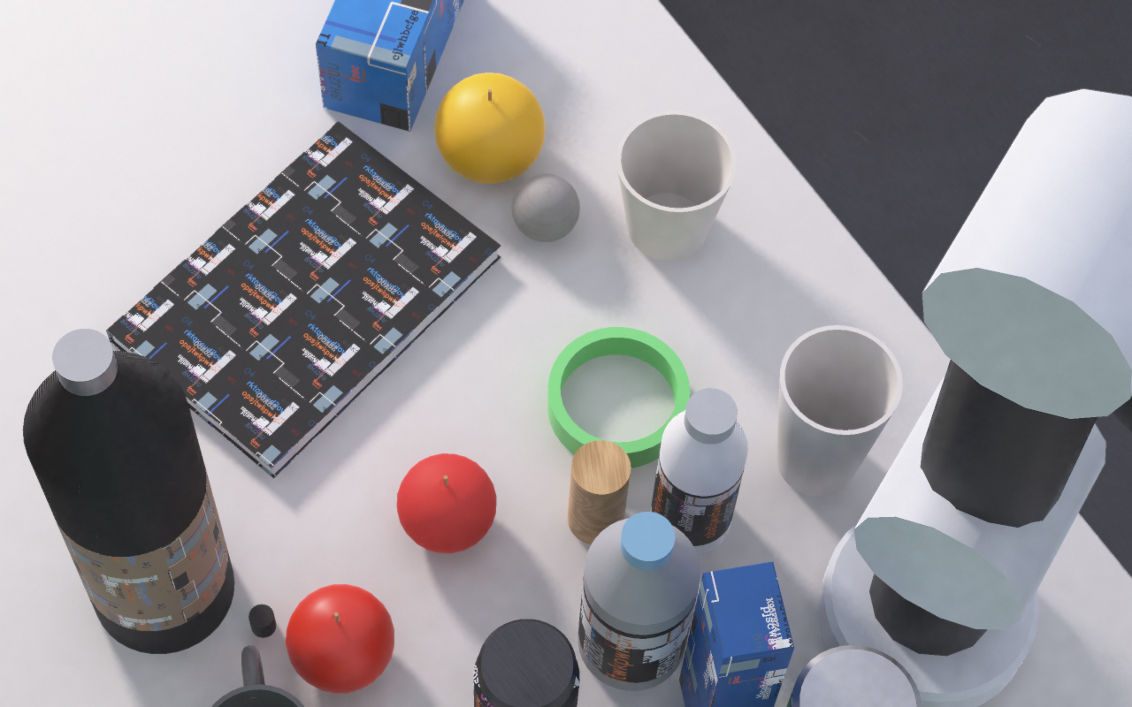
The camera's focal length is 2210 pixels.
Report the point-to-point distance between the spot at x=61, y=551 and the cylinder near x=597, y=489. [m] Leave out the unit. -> 0.34
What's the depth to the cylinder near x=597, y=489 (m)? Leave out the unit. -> 1.33
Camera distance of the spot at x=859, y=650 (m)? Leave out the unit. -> 1.26
